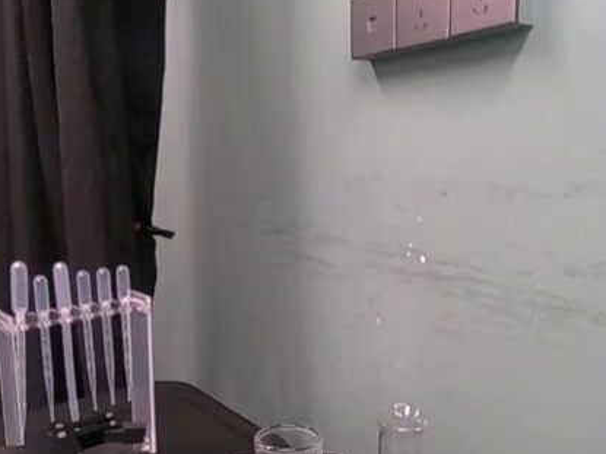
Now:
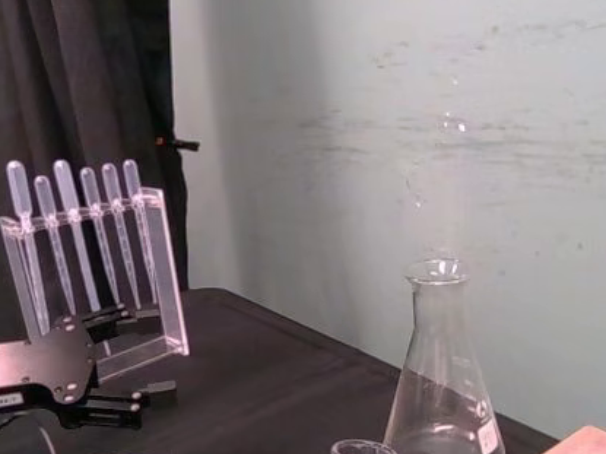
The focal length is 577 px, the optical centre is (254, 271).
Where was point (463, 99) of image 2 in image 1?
[425, 235]
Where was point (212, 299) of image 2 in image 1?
[177, 394]
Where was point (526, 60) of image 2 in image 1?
[482, 212]
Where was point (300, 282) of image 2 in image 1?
[258, 376]
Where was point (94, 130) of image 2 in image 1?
[80, 218]
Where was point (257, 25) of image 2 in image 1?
[242, 135]
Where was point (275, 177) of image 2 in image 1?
[244, 274]
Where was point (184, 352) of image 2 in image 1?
[152, 450]
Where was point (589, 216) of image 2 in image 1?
[529, 355]
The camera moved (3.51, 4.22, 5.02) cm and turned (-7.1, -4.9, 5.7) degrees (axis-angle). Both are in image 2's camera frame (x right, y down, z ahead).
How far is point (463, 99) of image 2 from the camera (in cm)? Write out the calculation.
Match in image 1: (425, 235)
Lens distortion: small
With the camera's turn undone = (425, 235) rotated by (7.1, 4.9, -5.7) degrees = (475, 140)
Parallax in y = 140 − 99 = 41 px
Pixels from centre = 140 − 271 = -131 px
Depth = (focal length × move down − pixels from centre × move ahead) / parallax = (577 × 4.22 − (-131) × 5.02) / 41 = (2434.94 − (-657.62)) / 41 = 3092.56 / 41 = 75.4 cm
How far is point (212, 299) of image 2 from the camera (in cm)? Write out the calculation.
Match in image 1: (177, 394)
Lens distortion: small
With the camera's turn undone = (177, 394) rotated by (7.1, 4.9, -5.7) degrees = (236, 325)
Parallax in y = 325 − 299 = 26 px
Pixels from centre = 325 − 271 = 54 px
Depth = (focal length × move down − pixels from centre × move ahead) / parallax = (577 × 4.22 − 54 × 5.02) / 26 = (2434.94 − 271.08) / 26 = 2163.86 / 26 = 83.2 cm
